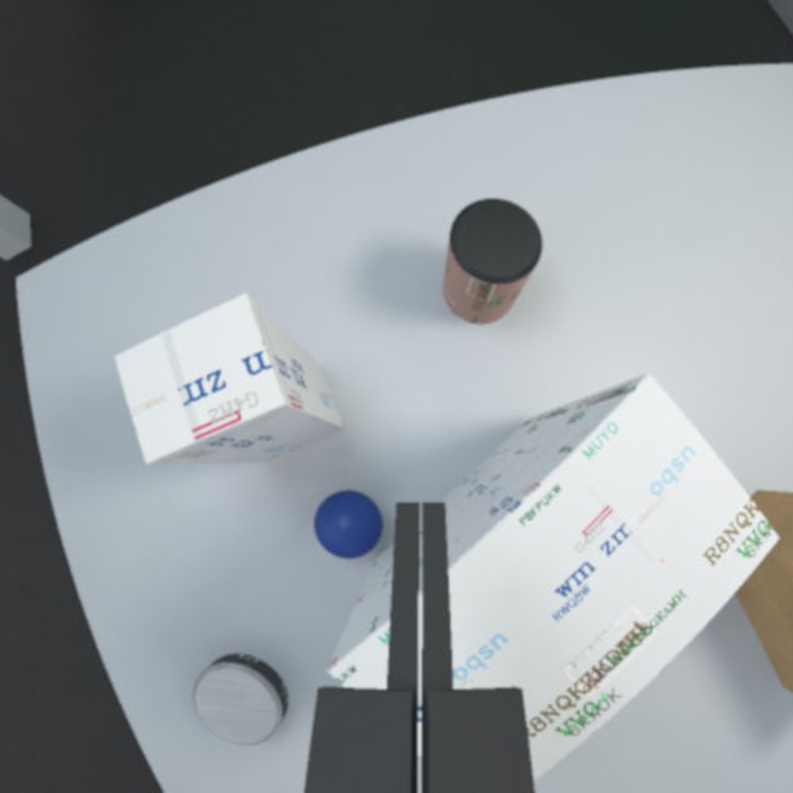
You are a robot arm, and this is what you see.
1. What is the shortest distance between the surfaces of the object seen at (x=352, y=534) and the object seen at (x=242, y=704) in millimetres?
130 millimeters.
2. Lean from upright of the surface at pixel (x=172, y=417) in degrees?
90°.
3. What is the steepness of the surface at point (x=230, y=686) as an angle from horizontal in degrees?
0°.
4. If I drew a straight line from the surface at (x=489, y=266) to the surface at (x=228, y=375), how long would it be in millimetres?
192 millimeters.
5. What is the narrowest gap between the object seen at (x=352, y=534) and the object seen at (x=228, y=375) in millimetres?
48 millimeters.
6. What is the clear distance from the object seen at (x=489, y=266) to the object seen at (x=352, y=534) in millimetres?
172 millimeters.
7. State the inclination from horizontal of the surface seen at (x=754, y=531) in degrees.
0°.
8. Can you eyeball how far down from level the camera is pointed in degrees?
83°.
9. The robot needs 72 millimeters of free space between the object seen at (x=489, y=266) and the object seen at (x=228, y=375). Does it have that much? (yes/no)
Yes.
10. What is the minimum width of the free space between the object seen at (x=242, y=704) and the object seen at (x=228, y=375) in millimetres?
180 millimeters.
